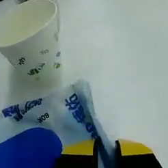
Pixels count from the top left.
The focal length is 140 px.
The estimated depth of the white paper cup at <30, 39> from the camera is 11 centimeters.
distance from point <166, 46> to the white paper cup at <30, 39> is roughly 18 centimeters
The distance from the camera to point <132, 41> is 20 centimeters.
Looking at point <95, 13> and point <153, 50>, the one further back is point <95, 13>.
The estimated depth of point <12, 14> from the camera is 13 centimeters.
